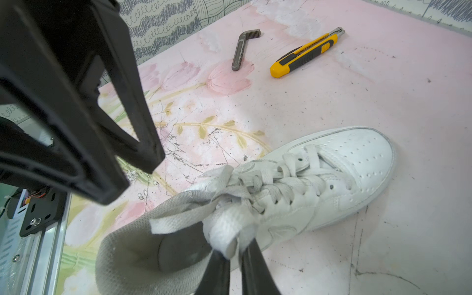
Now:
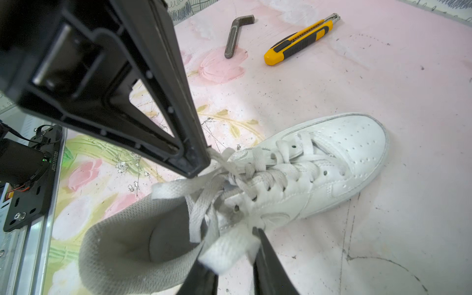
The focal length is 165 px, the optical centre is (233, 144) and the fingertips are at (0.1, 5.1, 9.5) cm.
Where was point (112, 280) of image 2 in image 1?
[126, 289]
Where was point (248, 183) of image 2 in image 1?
[256, 196]
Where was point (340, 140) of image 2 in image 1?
[346, 154]
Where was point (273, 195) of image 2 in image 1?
[280, 208]
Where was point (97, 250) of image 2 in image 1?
[112, 258]
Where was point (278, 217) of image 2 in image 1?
[285, 230]
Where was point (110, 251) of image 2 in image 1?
[124, 260]
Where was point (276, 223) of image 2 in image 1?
[283, 236]
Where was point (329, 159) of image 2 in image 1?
[335, 173]
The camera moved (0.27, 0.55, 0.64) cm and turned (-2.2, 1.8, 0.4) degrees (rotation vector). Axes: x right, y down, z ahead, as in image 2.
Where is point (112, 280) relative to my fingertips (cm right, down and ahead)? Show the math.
Same point in image 1: (126, 289)
Lens distortion: small
With the camera's turn undone = (126, 289) rotated by (2.2, -1.8, -0.4) degrees = (123, 282)
Parallax in x = 123 - 112 = 11 px
Pixels from centre = 123 - 233 = -110 px
Depth = (focal length * move right - pixels from centre * move ahead) / parallax = (165 * 0.27 - (-110) * 0.64) / 11 = (44.55 - (-70.4)) / 11 = 114.95 / 11 = 10.5 cm
Right of the camera: about -7.7 cm
Down from the camera: about 8.1 cm
From the fingertips = (right, down, depth) - fingertips = (-7.7, 8.1, 10.5) - (0.1, 5.1, 9.5) = (-7.8, 3.0, 1.0) cm
Between the fingers? no
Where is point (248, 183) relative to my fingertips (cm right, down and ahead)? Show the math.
Same point in image 1: (256, 196)
Lens distortion: small
With the camera's turn undone = (256, 196) rotated by (2.2, -1.8, -0.4) degrees = (251, 189)
Parallax in y = 189 - 183 = 6 px, too small to triangulate
Estimated depth: about 11.6 cm
Right of the camera: about 1.1 cm
Down from the camera: about 2.5 cm
From the fingertips = (right, down, depth) - fingertips = (1.1, 2.5, 11.6) - (0.1, 5.1, 9.5) = (1.0, -2.6, 2.1) cm
Between the fingers? no
